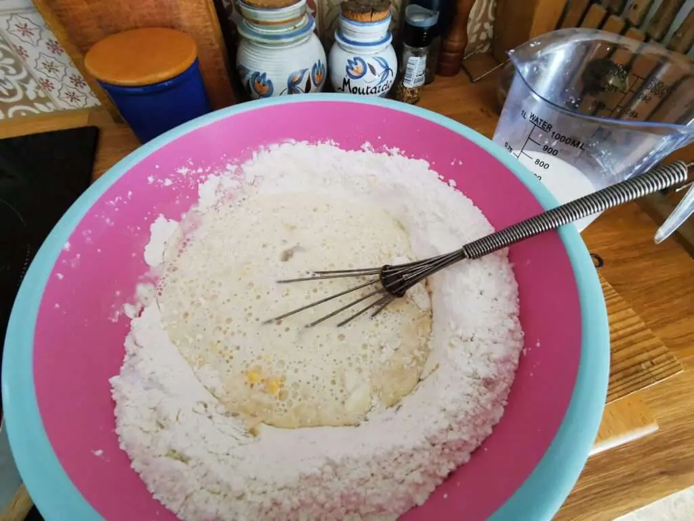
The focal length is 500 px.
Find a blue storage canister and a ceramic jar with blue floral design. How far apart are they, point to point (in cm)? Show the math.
Blue storage canister: pixel (150, 78), depth ≈ 45.9 cm
Ceramic jar with blue floral design: pixel (280, 56), depth ≈ 51.6 cm
Gap across the image ≈ 12.1 cm
Depth gap = 51.6 - 45.9 = 5.7 cm
Total distance = √(gap across the image² + depth gap²) = √(12.1² + 5.7²) = 13.4 cm
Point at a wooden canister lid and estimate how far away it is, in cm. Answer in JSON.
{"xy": [140, 56], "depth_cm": 47.0}
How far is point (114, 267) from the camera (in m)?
0.46
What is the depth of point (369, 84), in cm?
55.2
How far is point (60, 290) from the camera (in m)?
0.41
